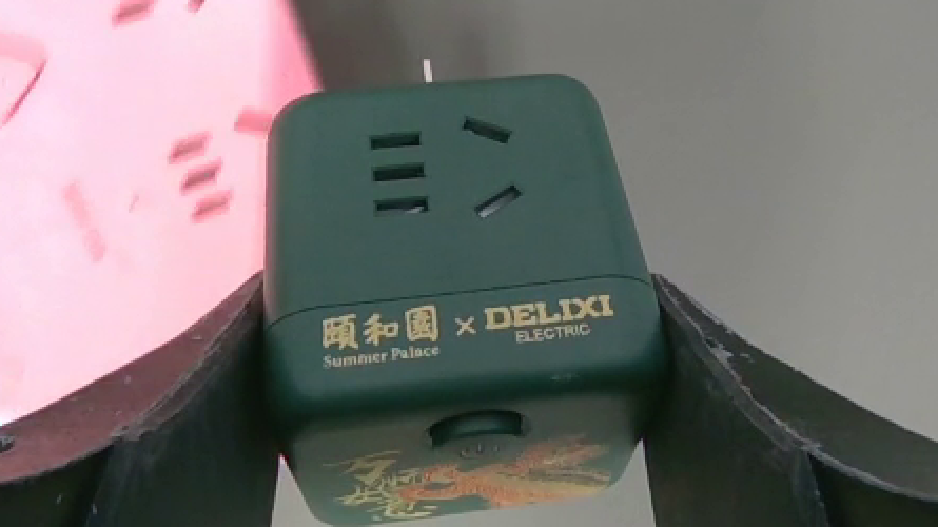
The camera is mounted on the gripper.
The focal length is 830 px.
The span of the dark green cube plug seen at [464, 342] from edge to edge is 5 cm.
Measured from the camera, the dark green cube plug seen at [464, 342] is 11 cm away.
